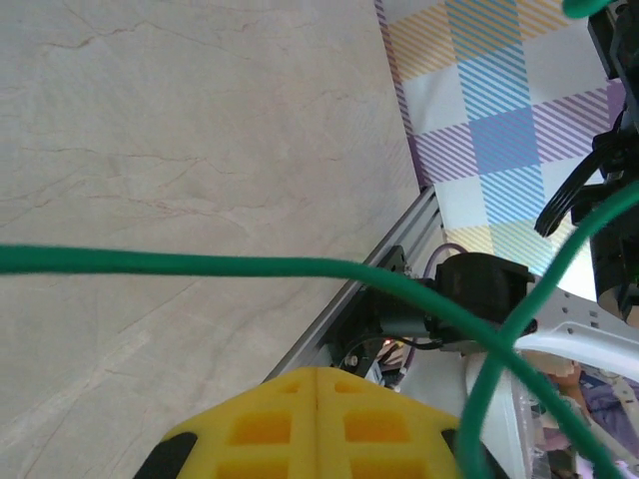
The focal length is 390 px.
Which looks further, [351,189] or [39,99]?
[351,189]

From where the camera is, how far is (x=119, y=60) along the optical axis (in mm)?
214

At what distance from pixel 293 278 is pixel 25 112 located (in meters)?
0.208

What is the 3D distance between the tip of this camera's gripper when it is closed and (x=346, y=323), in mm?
286

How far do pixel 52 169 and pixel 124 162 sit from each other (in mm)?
37

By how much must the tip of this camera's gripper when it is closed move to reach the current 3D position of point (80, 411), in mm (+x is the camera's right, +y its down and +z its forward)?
(-110, 44, 88)

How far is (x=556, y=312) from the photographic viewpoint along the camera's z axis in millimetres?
335

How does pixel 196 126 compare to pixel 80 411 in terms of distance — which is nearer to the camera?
pixel 80 411

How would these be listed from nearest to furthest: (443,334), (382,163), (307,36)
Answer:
(443,334), (307,36), (382,163)

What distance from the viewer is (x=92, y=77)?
7.92 inches

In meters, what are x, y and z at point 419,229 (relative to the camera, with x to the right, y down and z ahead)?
(0.160, -0.018, 0.593)

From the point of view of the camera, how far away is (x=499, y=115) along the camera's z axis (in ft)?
1.909

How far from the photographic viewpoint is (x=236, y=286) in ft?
0.888

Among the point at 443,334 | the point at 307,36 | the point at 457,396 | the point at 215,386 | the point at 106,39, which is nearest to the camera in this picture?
the point at 106,39

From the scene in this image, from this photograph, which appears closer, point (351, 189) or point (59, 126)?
point (59, 126)

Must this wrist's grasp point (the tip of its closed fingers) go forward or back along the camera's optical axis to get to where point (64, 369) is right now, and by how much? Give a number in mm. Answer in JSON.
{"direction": "forward", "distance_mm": 85}

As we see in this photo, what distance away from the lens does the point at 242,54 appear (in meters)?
0.299

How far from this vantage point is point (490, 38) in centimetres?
54.7

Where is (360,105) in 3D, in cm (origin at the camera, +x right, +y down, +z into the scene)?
(5.6, -16.1, 46.5)

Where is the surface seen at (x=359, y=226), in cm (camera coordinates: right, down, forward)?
(5.1, -1.6, 43.2)

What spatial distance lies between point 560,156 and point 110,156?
0.596m

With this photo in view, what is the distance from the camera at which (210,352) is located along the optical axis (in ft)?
0.809

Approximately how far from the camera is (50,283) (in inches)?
6.94

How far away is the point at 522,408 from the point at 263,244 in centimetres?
63.1

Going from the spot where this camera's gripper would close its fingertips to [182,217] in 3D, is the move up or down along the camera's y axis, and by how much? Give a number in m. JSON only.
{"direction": "up", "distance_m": 0.050}

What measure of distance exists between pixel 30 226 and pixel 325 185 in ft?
0.838

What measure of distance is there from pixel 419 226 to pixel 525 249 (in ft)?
0.658
